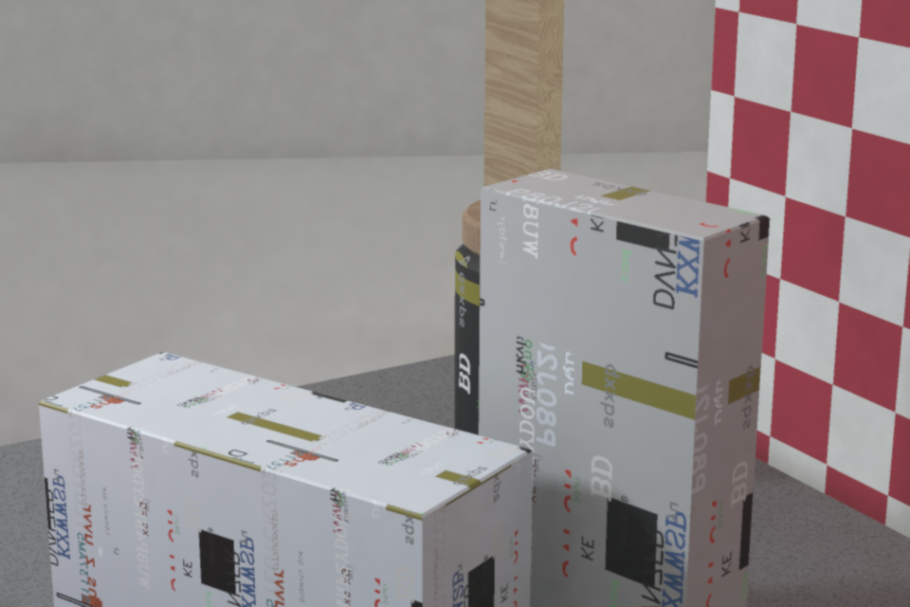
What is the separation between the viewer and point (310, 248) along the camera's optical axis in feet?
11.295

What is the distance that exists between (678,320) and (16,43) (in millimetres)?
3658

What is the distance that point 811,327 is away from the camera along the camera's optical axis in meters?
0.960

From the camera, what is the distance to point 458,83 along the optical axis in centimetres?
412.4

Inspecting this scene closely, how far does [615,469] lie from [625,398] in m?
0.026

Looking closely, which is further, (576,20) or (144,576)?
(576,20)

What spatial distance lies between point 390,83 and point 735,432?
3.576m

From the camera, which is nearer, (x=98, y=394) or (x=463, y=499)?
(x=463, y=499)

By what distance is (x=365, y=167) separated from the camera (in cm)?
406.4

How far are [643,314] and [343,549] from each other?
0.401 ft

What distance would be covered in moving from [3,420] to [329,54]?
5.592ft

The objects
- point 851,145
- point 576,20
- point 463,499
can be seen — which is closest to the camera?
point 463,499

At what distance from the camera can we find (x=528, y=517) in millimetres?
598

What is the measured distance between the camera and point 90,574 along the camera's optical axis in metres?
0.641

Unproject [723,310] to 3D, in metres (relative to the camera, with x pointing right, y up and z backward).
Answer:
(0.086, -0.002, -0.565)

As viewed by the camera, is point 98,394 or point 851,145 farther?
point 851,145

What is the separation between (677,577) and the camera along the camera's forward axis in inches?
23.09

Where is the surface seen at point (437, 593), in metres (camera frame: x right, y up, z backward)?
(-0.006, -0.091, -0.557)

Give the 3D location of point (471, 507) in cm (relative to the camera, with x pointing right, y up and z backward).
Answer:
(0.5, -6.5, -56.5)

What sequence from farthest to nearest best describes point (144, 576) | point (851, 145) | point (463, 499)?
1. point (851, 145)
2. point (144, 576)
3. point (463, 499)

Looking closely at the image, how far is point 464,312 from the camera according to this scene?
2.524 feet

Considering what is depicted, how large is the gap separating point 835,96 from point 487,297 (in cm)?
36.7

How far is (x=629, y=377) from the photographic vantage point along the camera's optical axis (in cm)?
58.1
